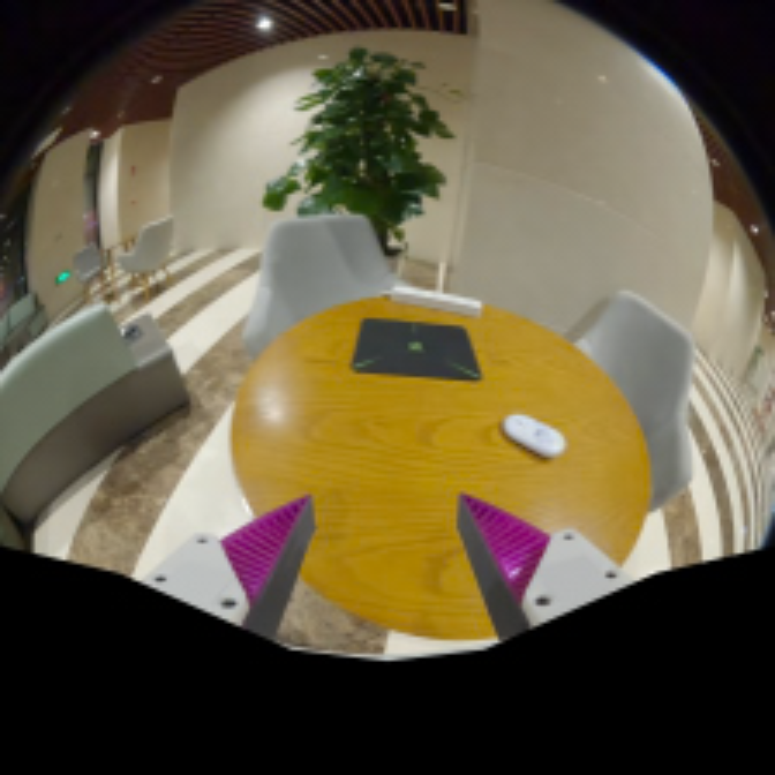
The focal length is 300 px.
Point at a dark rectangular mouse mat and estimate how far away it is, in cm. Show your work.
Position in the image: (420, 347)
Opposite edges: (356, 344), (473, 354)
Apparent size = √((473 − 356)² + (354 − 344)²) = 117 px
Physical size ≈ 24.4 cm
Depth = focal length × physical size / apparent size = 300 × 24.4 / 117 = 62.6 cm
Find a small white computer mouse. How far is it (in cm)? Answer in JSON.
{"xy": [534, 434], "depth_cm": 42.4}
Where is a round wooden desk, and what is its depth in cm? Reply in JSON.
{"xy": [347, 434], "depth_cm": 43.4}
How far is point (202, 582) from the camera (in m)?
0.07
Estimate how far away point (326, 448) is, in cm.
41.2
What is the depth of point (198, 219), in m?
3.55
